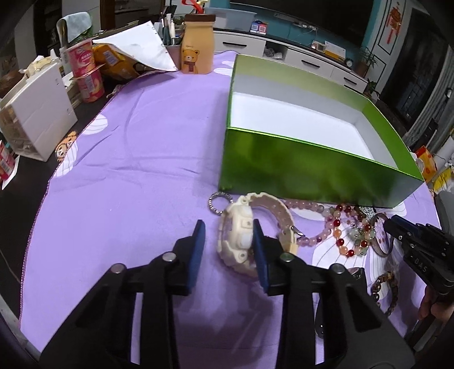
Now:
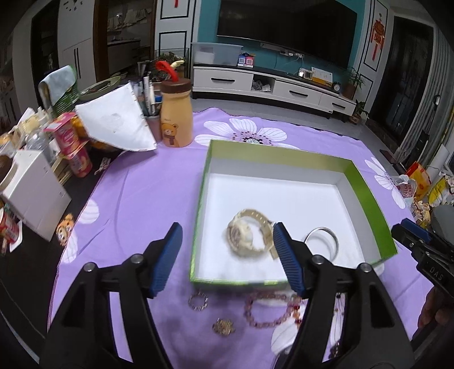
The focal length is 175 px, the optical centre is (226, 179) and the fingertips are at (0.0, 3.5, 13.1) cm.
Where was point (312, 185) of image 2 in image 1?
[333, 119]
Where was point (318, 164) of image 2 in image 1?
[339, 97]
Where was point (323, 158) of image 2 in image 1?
[343, 91]
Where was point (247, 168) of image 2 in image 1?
[271, 89]
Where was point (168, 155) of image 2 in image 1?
[187, 78]
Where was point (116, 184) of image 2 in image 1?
[129, 100]
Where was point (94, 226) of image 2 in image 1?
[100, 134]
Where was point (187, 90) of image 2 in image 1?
[211, 21]
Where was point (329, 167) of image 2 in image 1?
[349, 103]
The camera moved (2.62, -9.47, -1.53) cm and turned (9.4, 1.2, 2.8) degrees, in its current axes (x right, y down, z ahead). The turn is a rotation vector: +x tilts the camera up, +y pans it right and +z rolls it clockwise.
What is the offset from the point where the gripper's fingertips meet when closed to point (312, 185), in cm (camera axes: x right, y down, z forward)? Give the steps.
Match in image 1: (333, 119)
Lens distortion: too large to triangulate
Depth by eye ≈ 32.1 cm
Right of the camera ≈ 17.3 cm
Down from the camera ≈ 1.1 cm
From the fingertips = (right, down, depth) − fingertips = (17.3, 1.1, 32.1) − (0.0, 3.5, 13.1) = (17.3, -2.4, 19.0) cm
If I closed now, would that point be between the fingertips? no
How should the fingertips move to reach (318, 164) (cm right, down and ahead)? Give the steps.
Match in image 1: (339, 97)
Lens distortion: too large to triangulate
Depth by eye ≈ 29.2 cm
Right of the camera ≈ 17.1 cm
Down from the camera ≈ -2.8 cm
From the fingertips = (right, down, depth) − fingertips = (17.1, -2.8, 29.2) − (0.0, 3.5, 13.1) = (17.1, -6.3, 16.1) cm
If I closed now, would that point be between the fingertips? no
